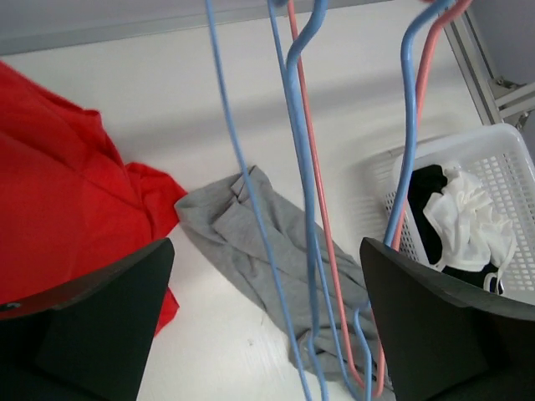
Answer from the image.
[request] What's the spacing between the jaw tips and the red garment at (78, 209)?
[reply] Approximately 31.6cm
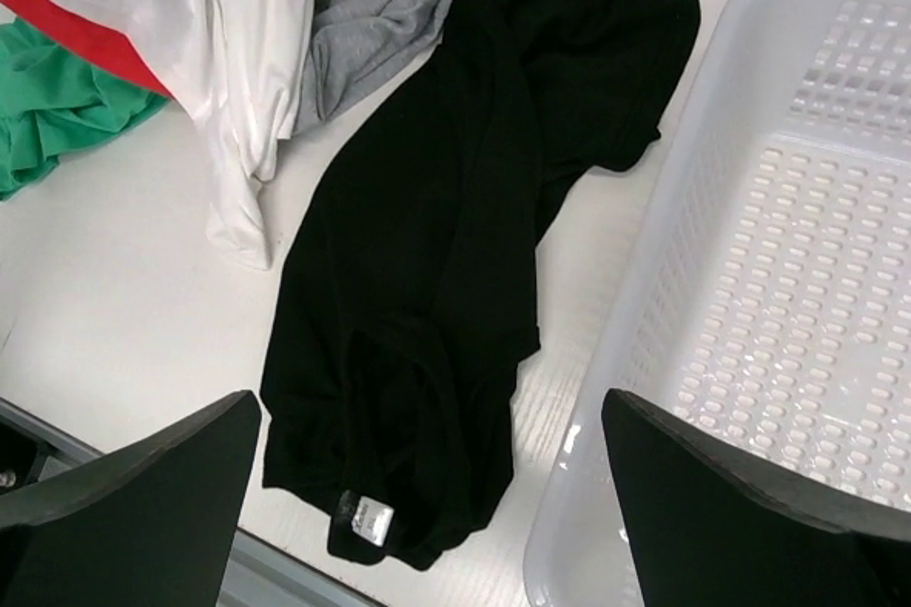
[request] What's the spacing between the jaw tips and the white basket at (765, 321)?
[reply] Approximately 28.7cm
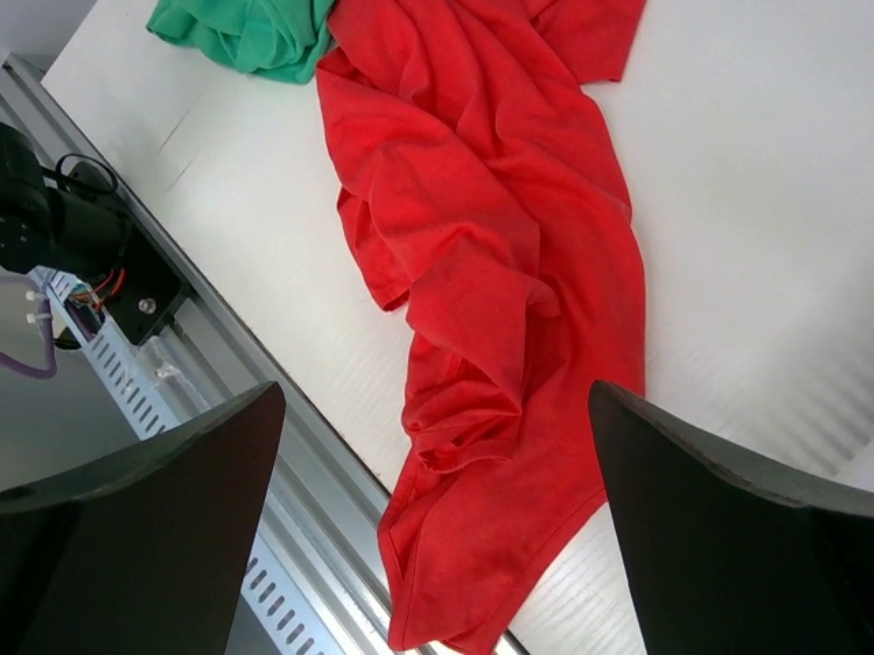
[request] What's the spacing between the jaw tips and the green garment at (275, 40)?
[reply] Approximately 37.1cm
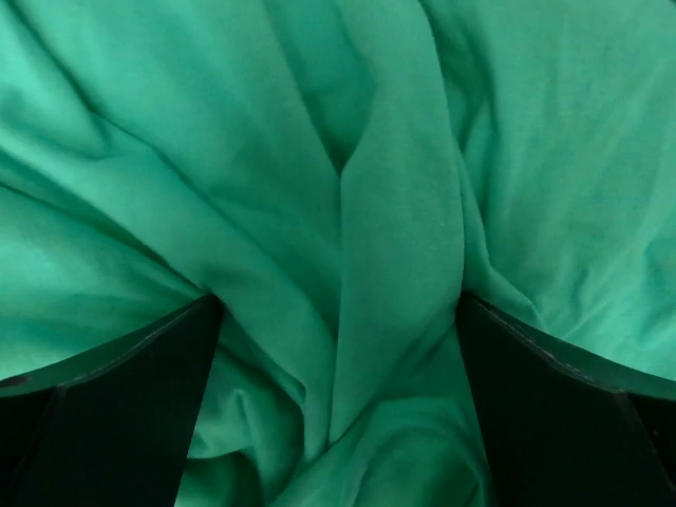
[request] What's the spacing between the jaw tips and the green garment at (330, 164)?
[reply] Approximately 5.7cm
